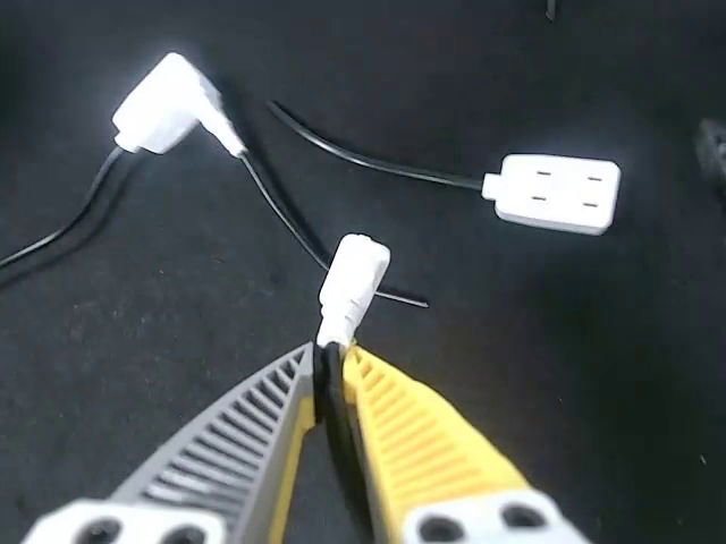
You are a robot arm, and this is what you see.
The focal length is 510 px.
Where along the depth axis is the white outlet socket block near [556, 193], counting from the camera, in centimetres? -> 23.1
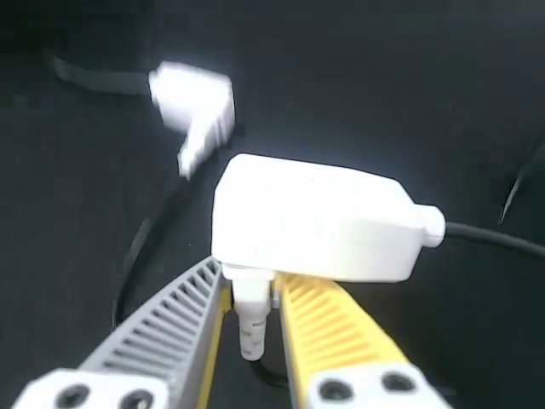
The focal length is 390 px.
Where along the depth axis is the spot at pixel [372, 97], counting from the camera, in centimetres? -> 31.5
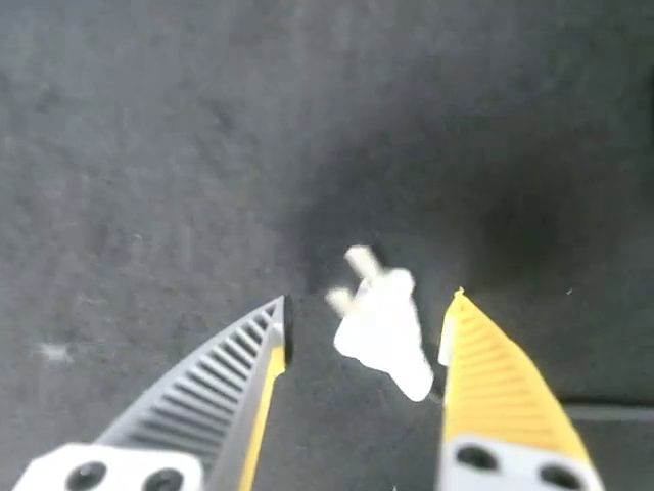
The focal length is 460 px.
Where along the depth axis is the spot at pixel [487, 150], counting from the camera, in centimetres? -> 11.2
